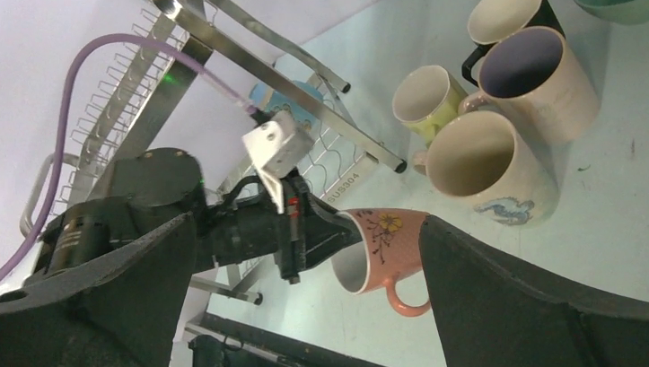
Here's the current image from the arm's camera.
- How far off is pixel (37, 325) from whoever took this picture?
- around 61 millimeters
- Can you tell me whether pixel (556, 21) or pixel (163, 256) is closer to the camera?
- pixel (163, 256)
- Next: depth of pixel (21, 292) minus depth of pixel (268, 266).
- around -634 millimeters
